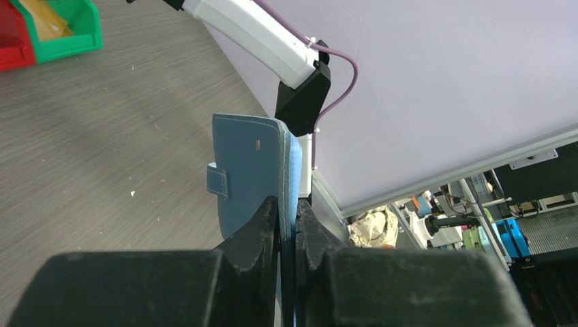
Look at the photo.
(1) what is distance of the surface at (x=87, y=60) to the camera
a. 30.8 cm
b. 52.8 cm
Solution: b
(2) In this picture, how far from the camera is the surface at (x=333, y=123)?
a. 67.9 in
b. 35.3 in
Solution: b
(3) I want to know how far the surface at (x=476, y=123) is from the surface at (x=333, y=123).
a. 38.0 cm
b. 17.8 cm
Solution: a
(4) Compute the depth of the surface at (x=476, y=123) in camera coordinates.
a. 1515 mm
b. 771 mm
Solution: b
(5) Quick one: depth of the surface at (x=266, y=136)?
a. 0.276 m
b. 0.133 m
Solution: b
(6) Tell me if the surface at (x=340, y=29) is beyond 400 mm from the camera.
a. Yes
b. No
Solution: a
